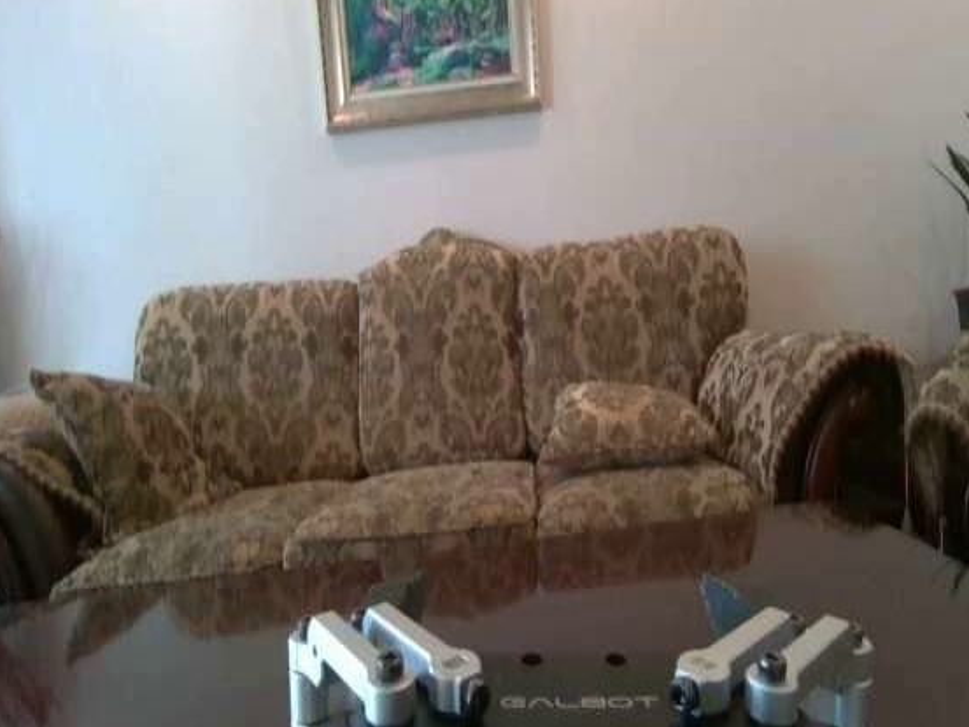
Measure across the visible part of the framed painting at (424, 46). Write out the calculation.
True size ≈ 77.6 cm
Edge pixels: (323, 52), (536, 41)
Size in the image = sqrt((536 - 323)^2 + (52 - 41)^2) = 213 px
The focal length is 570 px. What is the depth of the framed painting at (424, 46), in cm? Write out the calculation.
Depth = focal length * true size / size in the image = 570 * 77.6 / 213 = 207.7 cm
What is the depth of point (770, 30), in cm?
205.6
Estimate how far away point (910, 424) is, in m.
1.10
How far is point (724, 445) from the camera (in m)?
1.50
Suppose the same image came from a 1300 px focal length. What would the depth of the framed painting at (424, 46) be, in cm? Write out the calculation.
Depth = focal length * true size / size in the image = 1300 * 77.6 / 213 = 473.6 cm
